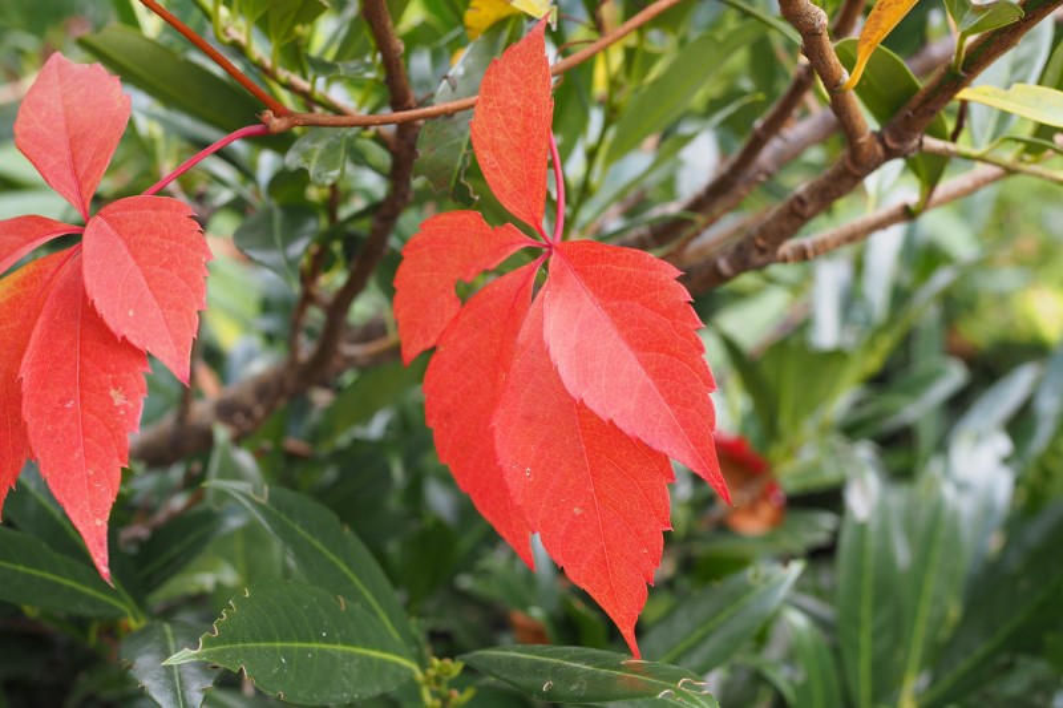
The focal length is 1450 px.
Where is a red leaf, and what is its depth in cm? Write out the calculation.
Pixel: (582, 484)
Edges: (521, 332), (638, 654)
Size in the image = √((638 − 521)² + (654 − 332)²) = 343 px
Physical size ≈ 9.3 cm
Distance from the camera = focal length × physical size ÷ size in the image = 1450 × 9.3 ÷ 343 = 39.3 cm
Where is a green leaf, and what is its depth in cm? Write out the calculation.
Pixel: (304, 646)
Edges: (174, 654), (416, 664)
Size in the image = √((416 − 174)² + (664 − 654)²) = 242 px
Physical size ≈ 7.3 cm
Distance from the camera = focal length × physical size ÷ size in the image = 1450 × 7.3 ÷ 242 = 43.7 cm
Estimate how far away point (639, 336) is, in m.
0.386
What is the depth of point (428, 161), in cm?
44.1
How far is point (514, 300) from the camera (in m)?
0.408
